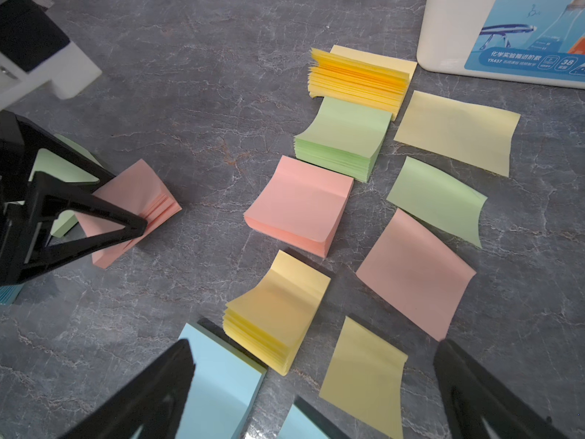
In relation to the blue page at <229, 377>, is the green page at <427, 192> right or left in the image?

right

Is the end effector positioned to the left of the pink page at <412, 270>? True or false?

True

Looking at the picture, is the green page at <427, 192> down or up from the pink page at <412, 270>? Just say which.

up

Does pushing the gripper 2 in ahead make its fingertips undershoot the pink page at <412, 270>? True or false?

True

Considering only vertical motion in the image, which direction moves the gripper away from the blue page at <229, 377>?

up

